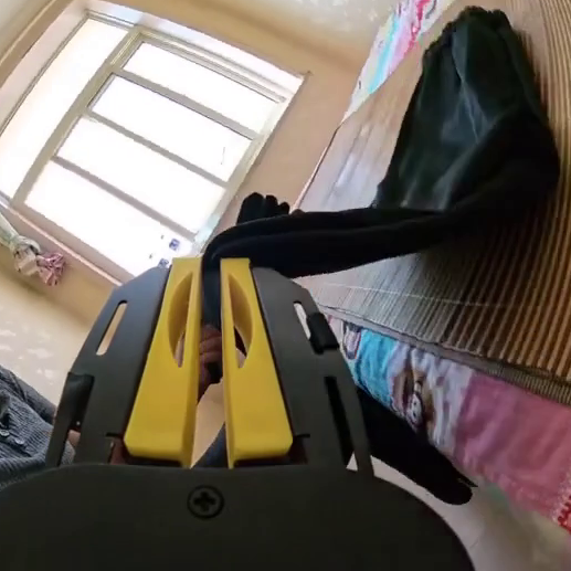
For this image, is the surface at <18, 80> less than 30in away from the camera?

No

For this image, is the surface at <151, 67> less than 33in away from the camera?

No

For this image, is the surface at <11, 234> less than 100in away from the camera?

Yes

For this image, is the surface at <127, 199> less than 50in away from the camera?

No

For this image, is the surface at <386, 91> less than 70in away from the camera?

Yes

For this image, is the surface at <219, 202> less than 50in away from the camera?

No

